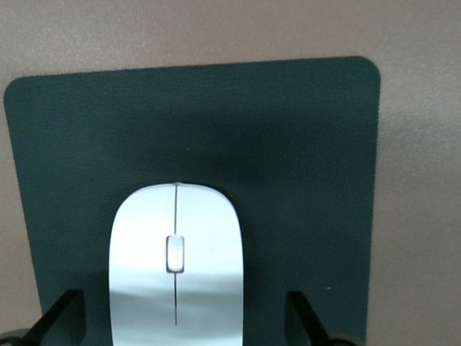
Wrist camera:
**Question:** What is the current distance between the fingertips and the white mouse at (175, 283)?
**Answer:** About 2.5 centimeters.

